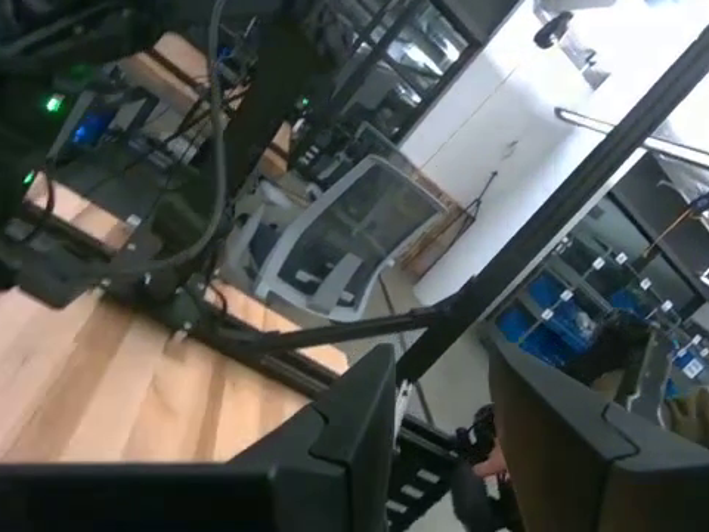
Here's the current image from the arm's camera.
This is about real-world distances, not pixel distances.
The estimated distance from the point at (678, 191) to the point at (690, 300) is 1.22 m.
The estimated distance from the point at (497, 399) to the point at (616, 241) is 5.56 m.
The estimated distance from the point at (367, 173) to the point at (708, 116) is 2.53 m.
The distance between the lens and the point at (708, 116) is 2.80 m.
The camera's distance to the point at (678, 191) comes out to 4.77 m.
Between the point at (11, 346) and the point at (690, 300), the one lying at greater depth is the point at (690, 300).
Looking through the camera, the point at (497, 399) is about 0.10 m away.
